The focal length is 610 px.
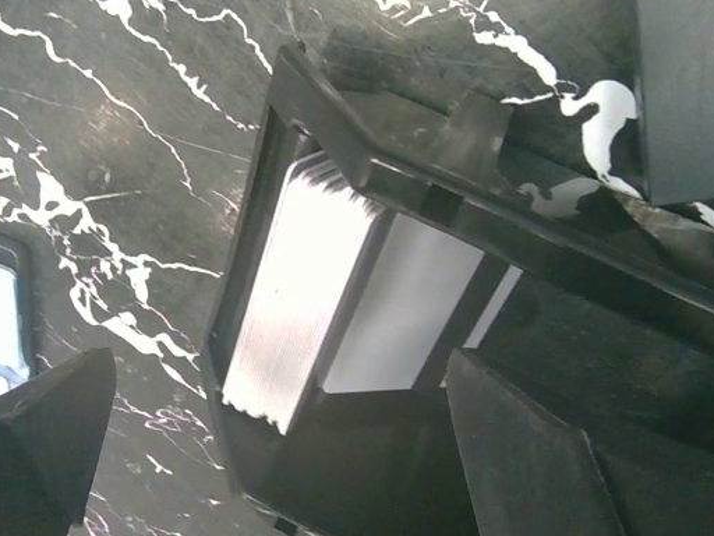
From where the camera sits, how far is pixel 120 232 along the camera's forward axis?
245 mm

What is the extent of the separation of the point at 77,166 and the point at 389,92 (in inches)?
5.21

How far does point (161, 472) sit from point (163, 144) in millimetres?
183

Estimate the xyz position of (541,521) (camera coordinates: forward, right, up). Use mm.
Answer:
(99, 29, -41)

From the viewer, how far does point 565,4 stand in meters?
0.167

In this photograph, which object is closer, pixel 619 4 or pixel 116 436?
pixel 619 4

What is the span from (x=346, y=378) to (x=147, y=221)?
10.5 centimetres

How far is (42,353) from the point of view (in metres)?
0.295

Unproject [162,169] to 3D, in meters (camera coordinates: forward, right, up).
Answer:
(0.225, -0.074, 0.037)

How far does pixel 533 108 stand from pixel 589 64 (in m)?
0.017

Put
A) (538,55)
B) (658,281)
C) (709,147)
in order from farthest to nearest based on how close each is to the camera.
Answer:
(538,55)
(709,147)
(658,281)

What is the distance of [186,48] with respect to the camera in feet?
0.659

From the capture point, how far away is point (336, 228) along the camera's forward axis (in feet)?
0.500

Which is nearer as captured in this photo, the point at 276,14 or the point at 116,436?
the point at 276,14

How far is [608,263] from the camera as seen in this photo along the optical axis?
0.375 ft

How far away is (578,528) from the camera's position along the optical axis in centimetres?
8.8

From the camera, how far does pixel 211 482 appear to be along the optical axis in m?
0.302

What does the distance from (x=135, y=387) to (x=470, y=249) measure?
0.182 metres

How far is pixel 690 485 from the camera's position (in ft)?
0.214

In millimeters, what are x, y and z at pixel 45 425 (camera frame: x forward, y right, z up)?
(100, -55, -28)

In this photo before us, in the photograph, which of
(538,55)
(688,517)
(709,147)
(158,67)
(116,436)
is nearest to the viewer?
(688,517)

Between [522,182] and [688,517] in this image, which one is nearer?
[688,517]

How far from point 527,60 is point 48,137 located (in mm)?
181
